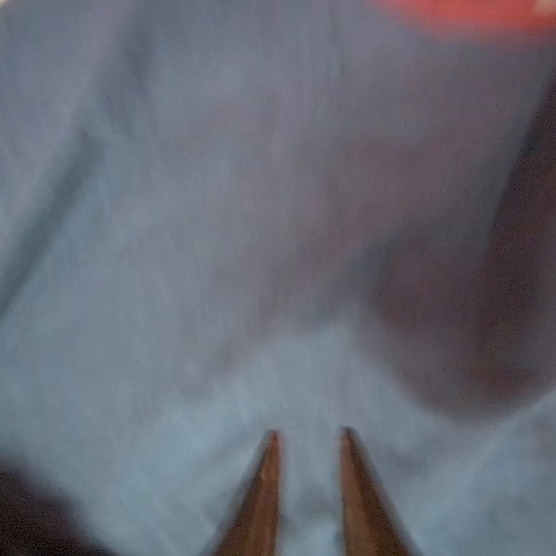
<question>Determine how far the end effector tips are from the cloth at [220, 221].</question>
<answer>12.0 centimeters.</answer>
